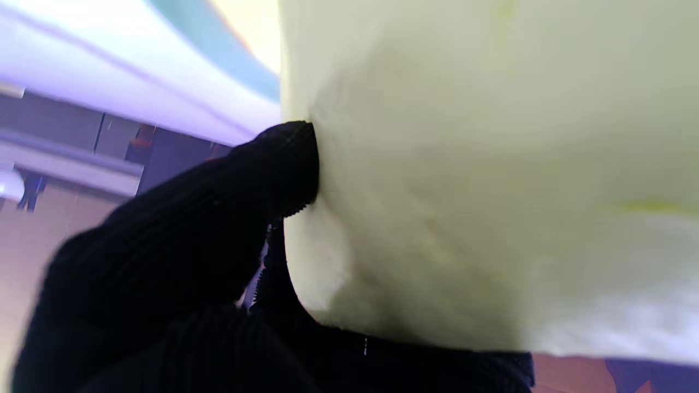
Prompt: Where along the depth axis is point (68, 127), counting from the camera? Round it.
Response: approx. 44cm

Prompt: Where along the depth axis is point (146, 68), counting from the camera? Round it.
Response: approx. 24cm

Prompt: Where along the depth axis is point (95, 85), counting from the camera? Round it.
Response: approx. 32cm

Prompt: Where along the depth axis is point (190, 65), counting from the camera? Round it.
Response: approx. 21cm

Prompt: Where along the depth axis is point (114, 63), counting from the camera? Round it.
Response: approx. 25cm

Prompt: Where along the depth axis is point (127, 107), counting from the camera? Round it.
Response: approx. 37cm

